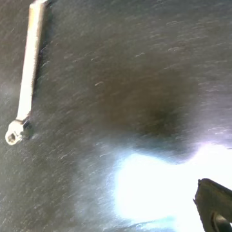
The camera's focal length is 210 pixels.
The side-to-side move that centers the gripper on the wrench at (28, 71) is 8.4cm to the left.
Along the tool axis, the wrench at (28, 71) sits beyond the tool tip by 17.0cm.
